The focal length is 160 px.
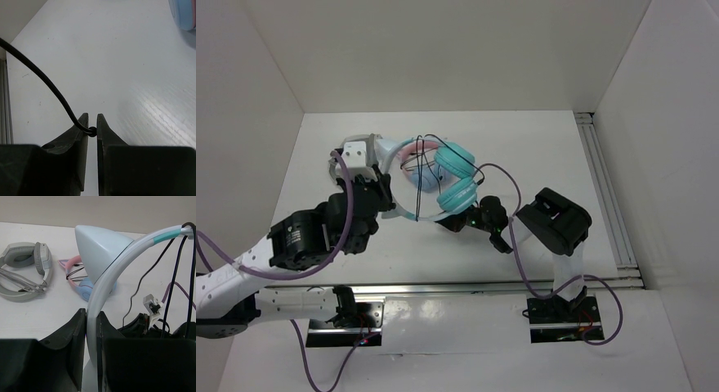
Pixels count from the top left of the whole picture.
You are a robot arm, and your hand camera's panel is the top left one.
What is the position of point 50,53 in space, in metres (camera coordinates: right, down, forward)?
(-0.106, -0.099, 0.358)

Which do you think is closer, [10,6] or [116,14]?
[116,14]

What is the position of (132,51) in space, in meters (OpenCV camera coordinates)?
(0.048, -0.065, 0.224)

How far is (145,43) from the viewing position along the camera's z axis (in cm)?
21.6

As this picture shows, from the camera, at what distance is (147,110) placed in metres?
0.17

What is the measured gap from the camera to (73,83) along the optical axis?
0.27m

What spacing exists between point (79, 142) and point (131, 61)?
6.42 inches

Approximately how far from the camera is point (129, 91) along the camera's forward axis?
0.20m

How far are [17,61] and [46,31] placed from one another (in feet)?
0.40

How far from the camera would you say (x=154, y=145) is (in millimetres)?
157

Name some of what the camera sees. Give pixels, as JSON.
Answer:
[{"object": "thin black cable", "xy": [46, 82]}]

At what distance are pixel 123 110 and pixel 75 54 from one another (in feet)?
0.54

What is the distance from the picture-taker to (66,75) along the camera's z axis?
0.29 meters

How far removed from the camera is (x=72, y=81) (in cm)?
27.2

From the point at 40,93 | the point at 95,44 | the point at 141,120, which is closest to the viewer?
the point at 141,120

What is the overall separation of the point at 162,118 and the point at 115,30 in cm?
17.2

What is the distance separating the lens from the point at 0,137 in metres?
0.34

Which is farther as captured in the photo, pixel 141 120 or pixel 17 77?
pixel 17 77
